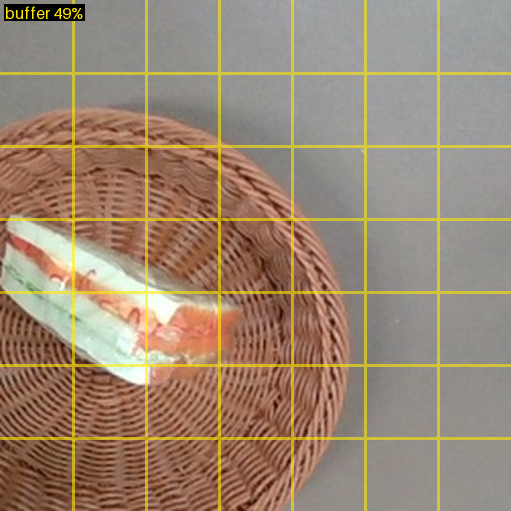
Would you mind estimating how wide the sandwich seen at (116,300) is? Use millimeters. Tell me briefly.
66 mm, roughly.
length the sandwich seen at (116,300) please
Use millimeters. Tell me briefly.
Probably 144 mm.
